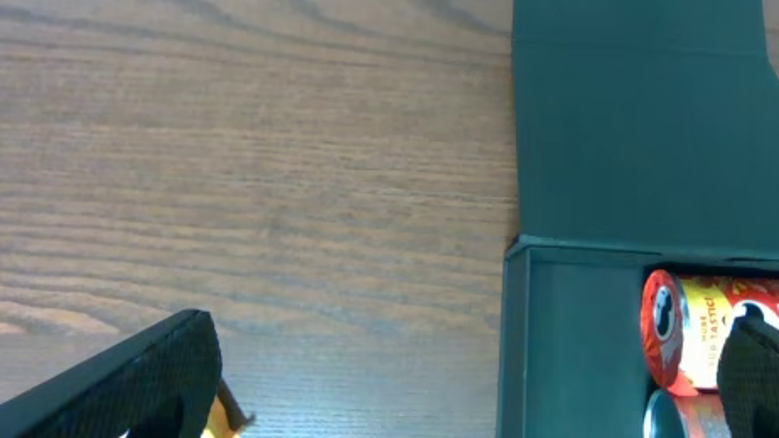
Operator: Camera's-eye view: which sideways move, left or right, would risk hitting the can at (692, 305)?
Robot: Right
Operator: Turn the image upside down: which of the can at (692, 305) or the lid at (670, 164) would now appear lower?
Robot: The lid
